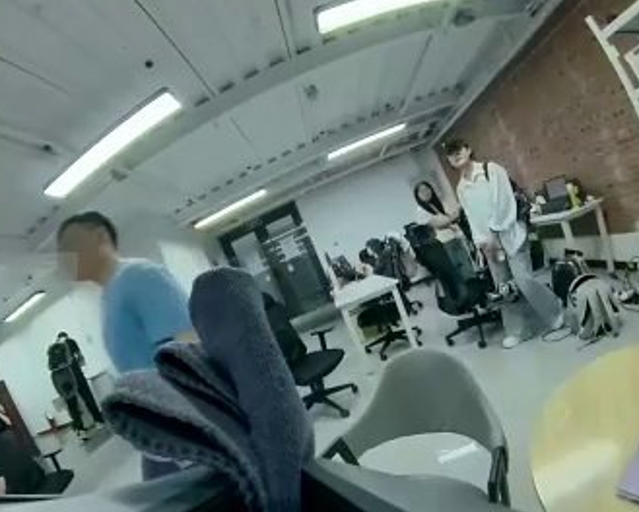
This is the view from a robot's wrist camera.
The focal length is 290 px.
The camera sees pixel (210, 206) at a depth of 427.1 cm.
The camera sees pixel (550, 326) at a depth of 198.4 cm.
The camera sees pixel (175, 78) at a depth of 193.6 cm.
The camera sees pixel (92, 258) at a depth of 77.9 cm.
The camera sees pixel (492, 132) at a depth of 381.5 cm.
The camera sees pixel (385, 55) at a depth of 286.3 cm.
